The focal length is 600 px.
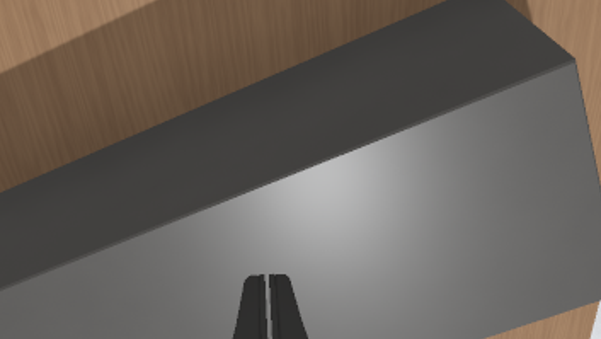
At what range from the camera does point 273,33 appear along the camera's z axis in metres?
0.259

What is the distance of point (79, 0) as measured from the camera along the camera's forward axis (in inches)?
9.55

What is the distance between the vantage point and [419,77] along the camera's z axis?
0.718 feet

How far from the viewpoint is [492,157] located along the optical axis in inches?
8.22

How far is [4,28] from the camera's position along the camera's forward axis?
0.806ft

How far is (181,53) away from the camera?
26.0cm

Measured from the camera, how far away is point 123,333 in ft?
0.790

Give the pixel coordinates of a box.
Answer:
[315,181]
